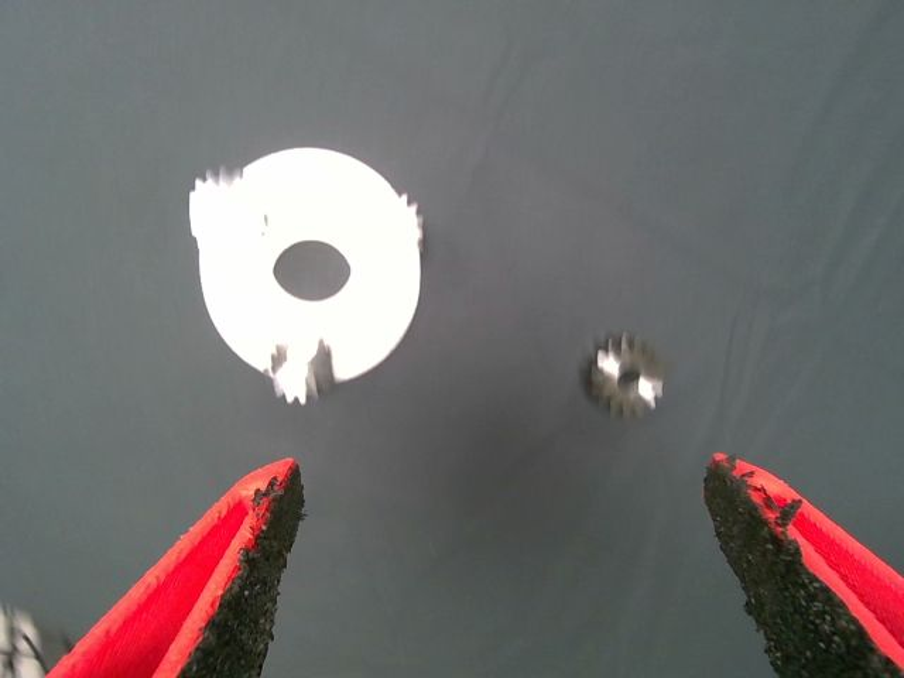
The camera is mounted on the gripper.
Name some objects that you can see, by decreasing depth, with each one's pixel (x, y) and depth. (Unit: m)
- small metal gear: [626, 375]; 0.384 m
- white round disc: [242, 222]; 0.312 m

